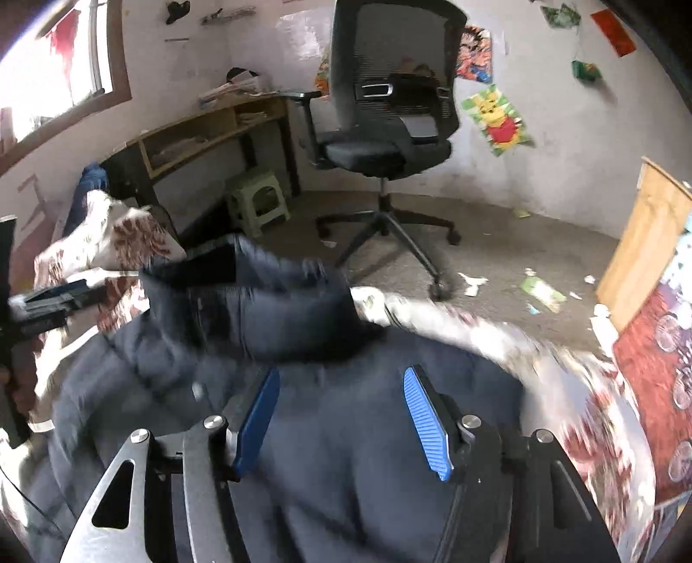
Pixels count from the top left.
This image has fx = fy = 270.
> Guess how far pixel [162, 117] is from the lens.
The camera is 82 centimeters from pixel [162, 117].
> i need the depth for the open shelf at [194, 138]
Its depth is about 74 centimeters.
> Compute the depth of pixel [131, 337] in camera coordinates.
28 centimeters from the camera.
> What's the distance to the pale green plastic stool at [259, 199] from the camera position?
Looks like 128 centimeters.
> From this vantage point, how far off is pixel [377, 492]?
About 13 centimeters.
